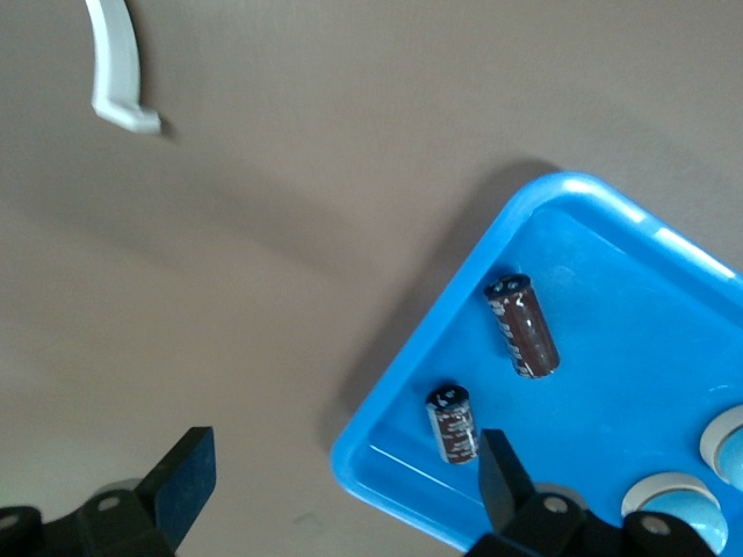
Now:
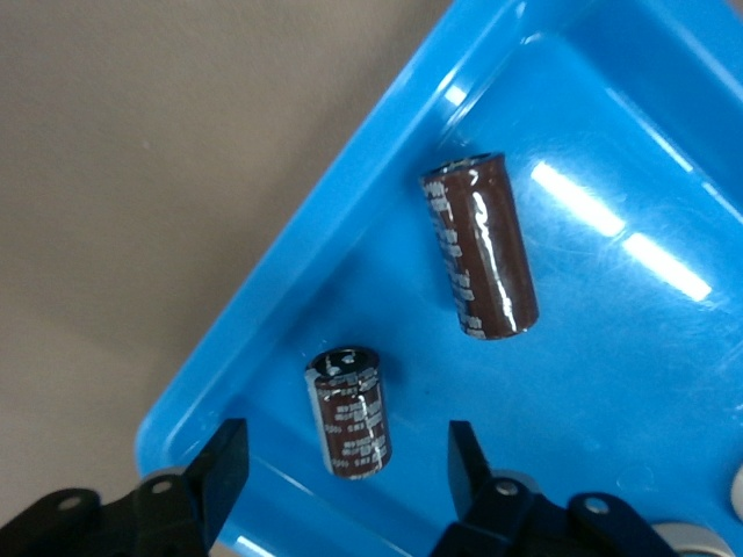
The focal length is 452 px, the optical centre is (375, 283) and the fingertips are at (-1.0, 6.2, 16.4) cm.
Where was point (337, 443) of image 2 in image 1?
[450, 444]
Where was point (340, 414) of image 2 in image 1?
[450, 428]
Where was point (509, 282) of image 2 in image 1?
[540, 347]
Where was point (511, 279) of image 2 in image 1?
[542, 345]
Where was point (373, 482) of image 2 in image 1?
[471, 465]
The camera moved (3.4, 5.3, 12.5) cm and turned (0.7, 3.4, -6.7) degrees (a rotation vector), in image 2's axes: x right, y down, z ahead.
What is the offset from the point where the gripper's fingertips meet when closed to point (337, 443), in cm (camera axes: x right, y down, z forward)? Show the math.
In image 1: (450, 444)
Lens distortion: small
With the camera's turn undone = (450, 444) rotated by (-0.7, -3.4, 6.7) degrees = (404, 455)
Parallax in x = 404 − 337 = 67 px
Pixels from centre = 404 − 375 = 29 px
Depth = (focal length × move right − pixels from centre × move ahead) ÷ parallax = (452 × 3.4 − 29 × 12.5) ÷ 67 = (1536.8 − 362.5) ÷ 67 = 1174.3 ÷ 67 = 17.5 cm
Right of the camera = (x − centre x) × depth ÷ focal length = (337 − 375) × 17.5 ÷ 452 = -1.5 cm
Down from the camera = (y − centre y) × depth ÷ focal length = (443 − 283) × 17.5 ÷ 452 = 6.2 cm
From the fingertips = (right, down, depth) − fingertips = (-1.5, 6.2, 17.5) − (-1.0, 6.2, 16.4) = (-0.5, 0.0, 1.1) cm
Between the fingers? maybe
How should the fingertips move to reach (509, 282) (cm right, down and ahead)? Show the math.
In image 1: (540, 347)
Lens distortion: small
With the camera's turn undone = (540, 347) rotated by (-0.7, -3.4, 6.7) degrees = (502, 368)
Parallax in y = 368 − 282 = 86 px
Pixels from centre = 368 − 283 = 85 px
Depth = (focal length × move down − pixels from centre × move ahead) ÷ parallax = (452 × 5.3 − 85 × 12.5) ÷ 86 = (2395.6 − 1062.5) ÷ 86 = 1333.1 ÷ 86 = 15.5 cm
Right of the camera = (x − centre x) × depth ÷ focal length = (509 − 375) × 15.5 ÷ 452 = 4.6 cm
Down from the camera = (y − centre y) × depth ÷ focal length = (282 − 283) × 15.5 ÷ 452 = 0.0 cm
From the fingertips = (right, down, depth) − fingertips = (4.6, 0.0, 15.5) − (-1.0, 6.2, 16.4) = (5.6, -6.2, -0.9) cm
Between the fingers? no
